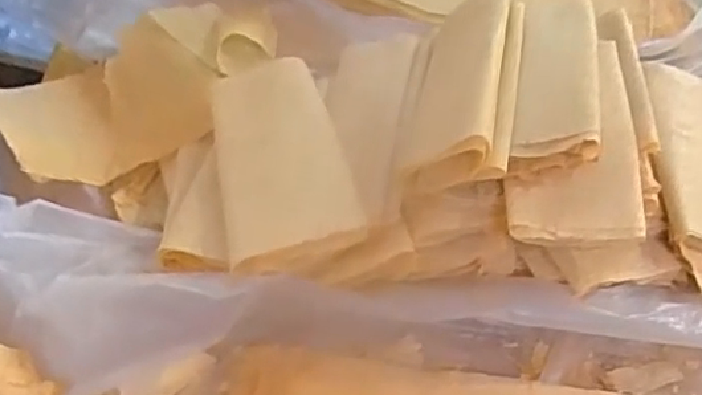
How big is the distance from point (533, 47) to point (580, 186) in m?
0.18

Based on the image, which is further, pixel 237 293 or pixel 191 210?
pixel 191 210

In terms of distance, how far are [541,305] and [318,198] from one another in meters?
0.22

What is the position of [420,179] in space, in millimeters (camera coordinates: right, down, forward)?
(62, -15, 653)

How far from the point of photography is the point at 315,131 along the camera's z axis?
0.71 m

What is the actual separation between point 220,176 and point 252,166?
0.04 metres

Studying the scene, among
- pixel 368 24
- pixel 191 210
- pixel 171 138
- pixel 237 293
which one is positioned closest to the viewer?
pixel 237 293

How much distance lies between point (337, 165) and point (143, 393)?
0.864 ft

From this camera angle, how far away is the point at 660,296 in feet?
2.10

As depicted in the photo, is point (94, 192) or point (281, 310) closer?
point (281, 310)

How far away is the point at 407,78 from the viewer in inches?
30.23

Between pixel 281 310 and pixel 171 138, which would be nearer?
pixel 281 310

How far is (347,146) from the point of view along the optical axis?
2.364ft

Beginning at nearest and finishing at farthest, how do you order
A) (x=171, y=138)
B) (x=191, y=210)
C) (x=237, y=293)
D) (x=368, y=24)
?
(x=237, y=293) < (x=191, y=210) < (x=171, y=138) < (x=368, y=24)

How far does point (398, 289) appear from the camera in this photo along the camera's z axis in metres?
0.67

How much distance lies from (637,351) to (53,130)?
64.6 cm

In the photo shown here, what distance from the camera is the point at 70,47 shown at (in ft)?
3.23

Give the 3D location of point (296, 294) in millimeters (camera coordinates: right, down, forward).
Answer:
(-47, 85, 643)

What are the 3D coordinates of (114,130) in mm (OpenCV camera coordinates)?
(-259, -72, 847)

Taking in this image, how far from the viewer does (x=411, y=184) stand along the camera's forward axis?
0.65m

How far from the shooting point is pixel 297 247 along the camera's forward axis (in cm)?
63.4

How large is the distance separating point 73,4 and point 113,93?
0.17 meters

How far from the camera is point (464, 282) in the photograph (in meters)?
0.67
